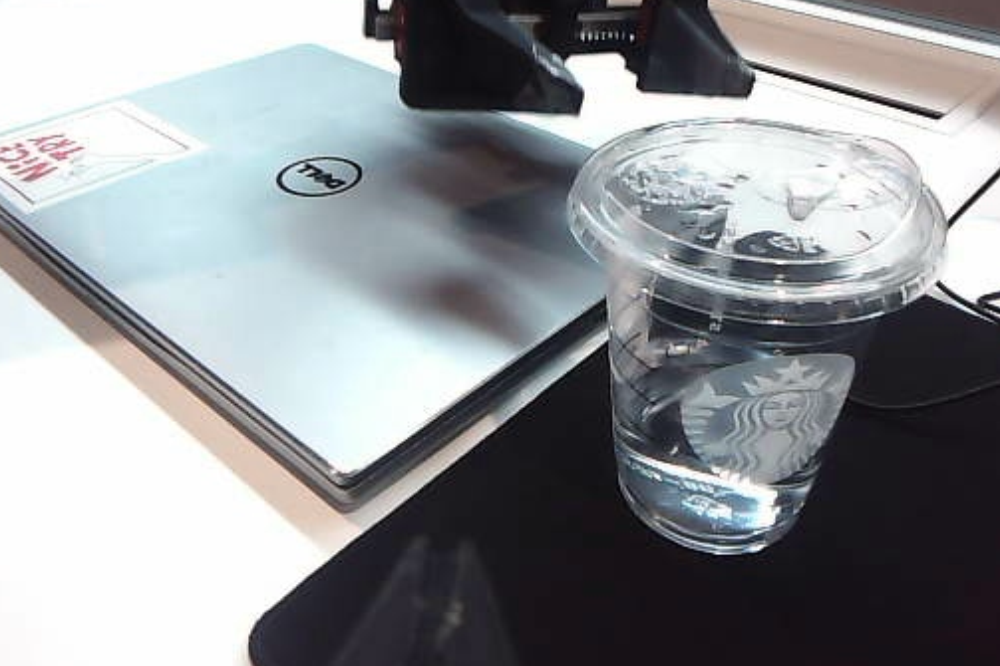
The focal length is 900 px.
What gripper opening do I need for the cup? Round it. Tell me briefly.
The true width of the cup is 8 cm.
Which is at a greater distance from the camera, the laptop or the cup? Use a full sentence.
Measured from the camera, the farther of the laptop and the cup is the laptop.
